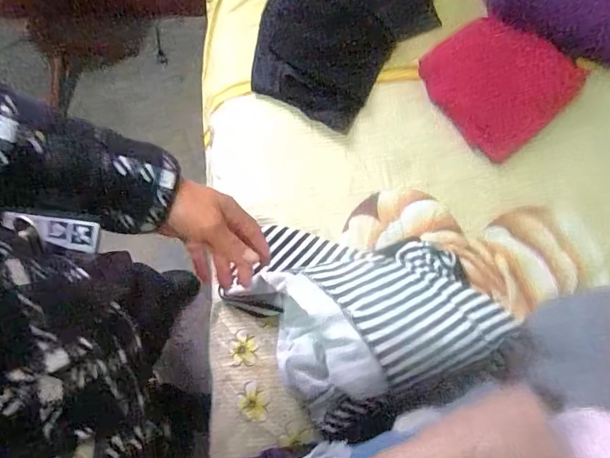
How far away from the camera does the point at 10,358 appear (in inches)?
7.20

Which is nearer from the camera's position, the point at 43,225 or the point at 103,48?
the point at 43,225

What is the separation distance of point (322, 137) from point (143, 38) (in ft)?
3.12

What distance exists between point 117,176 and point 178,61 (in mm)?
1153

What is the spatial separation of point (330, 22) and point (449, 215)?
0.32 meters

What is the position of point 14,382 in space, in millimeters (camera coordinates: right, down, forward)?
(-121, 64, 182)

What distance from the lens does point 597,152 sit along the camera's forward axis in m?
0.71

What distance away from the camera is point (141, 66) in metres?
1.36

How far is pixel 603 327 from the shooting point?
1.426ft

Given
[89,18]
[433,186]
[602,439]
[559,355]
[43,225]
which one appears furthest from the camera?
[89,18]

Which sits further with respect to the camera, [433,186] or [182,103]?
[182,103]

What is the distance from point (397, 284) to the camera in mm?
547

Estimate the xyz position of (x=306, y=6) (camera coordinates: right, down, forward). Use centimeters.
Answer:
(0.2, -32.2, 66.9)

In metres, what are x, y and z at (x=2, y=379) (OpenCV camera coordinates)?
(-0.124, 0.062, 0.179)

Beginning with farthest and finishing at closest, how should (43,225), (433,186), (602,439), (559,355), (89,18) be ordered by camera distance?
(89,18) > (433,186) > (559,355) > (602,439) > (43,225)

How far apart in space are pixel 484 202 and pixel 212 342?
42.4cm

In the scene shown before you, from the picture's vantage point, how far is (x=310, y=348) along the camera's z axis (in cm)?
53.4

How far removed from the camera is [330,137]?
65.8 cm

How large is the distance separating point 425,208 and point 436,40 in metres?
0.27

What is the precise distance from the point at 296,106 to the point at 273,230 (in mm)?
188

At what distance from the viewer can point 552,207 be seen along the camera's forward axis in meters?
0.66

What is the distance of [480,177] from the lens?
666 mm

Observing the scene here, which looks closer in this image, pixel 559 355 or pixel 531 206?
pixel 559 355
